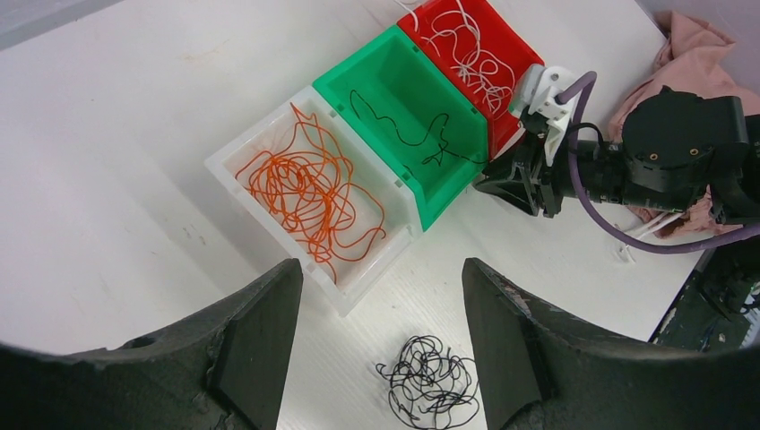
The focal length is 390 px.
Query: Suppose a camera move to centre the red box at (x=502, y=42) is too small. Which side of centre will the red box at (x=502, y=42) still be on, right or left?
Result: Right.
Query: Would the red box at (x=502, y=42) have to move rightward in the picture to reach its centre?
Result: No.
